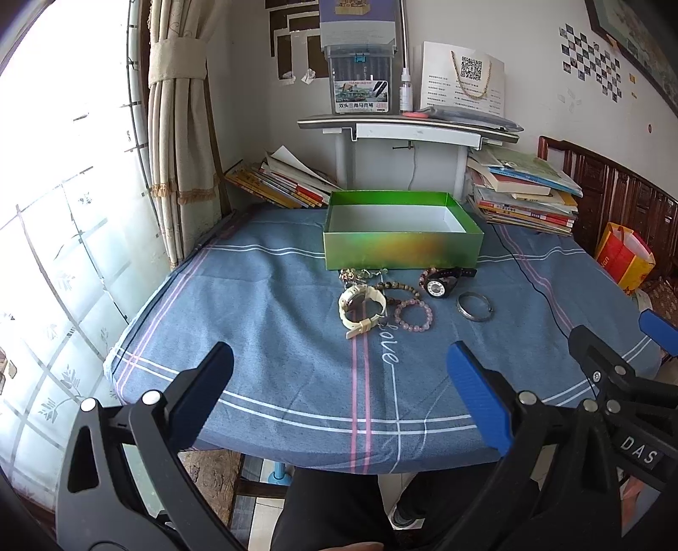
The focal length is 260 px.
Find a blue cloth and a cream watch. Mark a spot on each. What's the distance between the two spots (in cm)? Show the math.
Blue cloth: pixel (259, 291), depth ≈ 40.5 cm
Cream watch: pixel (356, 328), depth ≈ 32.0 cm
Difference in the image plane ≈ 15.3 cm
Depth difference = 40.5 - 32.0 = 8.5 cm
Distance = sqrt(difference in the image plane^2 + depth difference^2) = sqrt(15.3^2 + 8.5^2) = 17.5 cm
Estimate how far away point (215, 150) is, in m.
0.542
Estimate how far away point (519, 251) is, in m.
0.468
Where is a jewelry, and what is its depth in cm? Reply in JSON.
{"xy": [465, 295], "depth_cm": 37.7}
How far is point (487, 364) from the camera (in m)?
0.272
